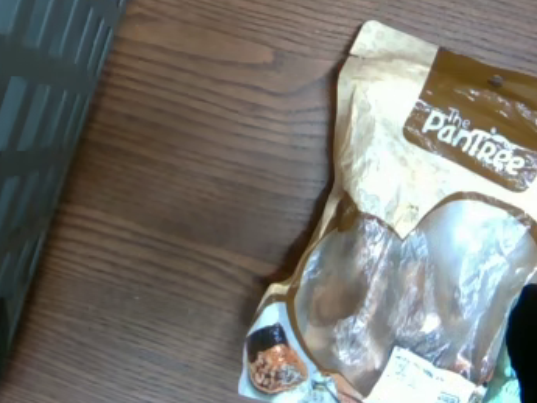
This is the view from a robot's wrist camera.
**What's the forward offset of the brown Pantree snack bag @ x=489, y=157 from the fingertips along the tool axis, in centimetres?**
15.9

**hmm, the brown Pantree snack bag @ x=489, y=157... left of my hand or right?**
right

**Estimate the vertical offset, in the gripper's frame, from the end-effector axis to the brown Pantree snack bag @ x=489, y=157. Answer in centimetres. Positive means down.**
5.4

